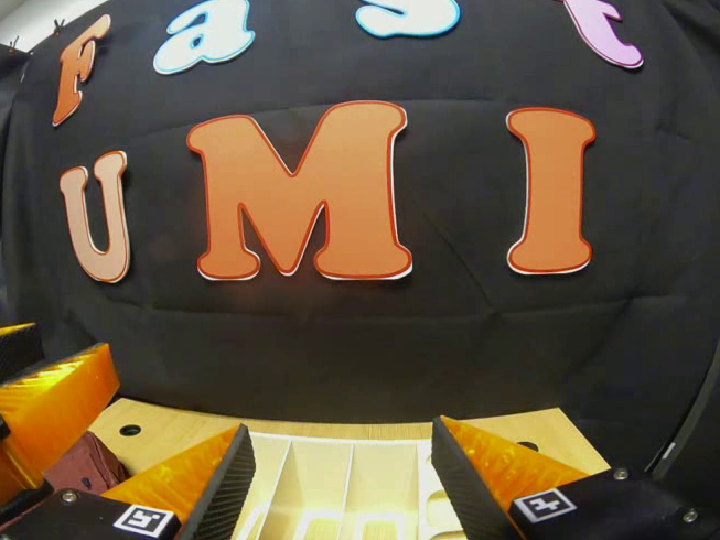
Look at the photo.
Roughly how far is pixel (120, 351) from the dark red schoolbag near (87, 462) in the actual scene in mm?
374 millimeters

Roughly how far is pixel (452, 378) from the light wooden table near (170, 422) in the actual scene in mm?
633 millimeters

Roughly how far is pixel (143, 500) from pixel (516, 108) in the actual scene in mm?
641 millimeters

Roughly how far is pixel (412, 117) from pixel (567, 395) in the actual scene in mm?
692 millimeters

Could you check if the dark red schoolbag near (87, 462) is closer to the camera than 270 millimeters?
No

